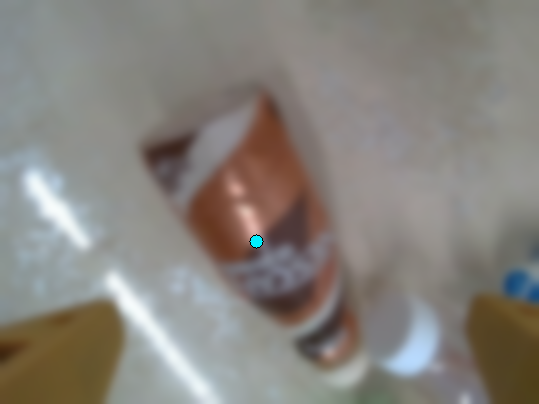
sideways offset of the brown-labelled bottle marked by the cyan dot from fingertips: left 13 millimeters
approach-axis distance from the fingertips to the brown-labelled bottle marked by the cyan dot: 41 millimeters
